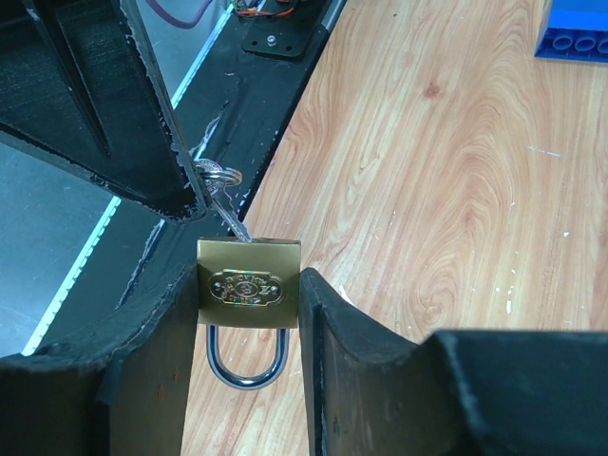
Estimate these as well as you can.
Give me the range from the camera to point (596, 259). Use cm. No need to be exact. 30
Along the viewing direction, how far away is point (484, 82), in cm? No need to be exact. 37
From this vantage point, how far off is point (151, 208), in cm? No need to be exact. 13
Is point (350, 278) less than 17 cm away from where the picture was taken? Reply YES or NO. NO.
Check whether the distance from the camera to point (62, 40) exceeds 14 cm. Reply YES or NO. NO.
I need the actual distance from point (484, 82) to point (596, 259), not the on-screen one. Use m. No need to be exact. 0.17
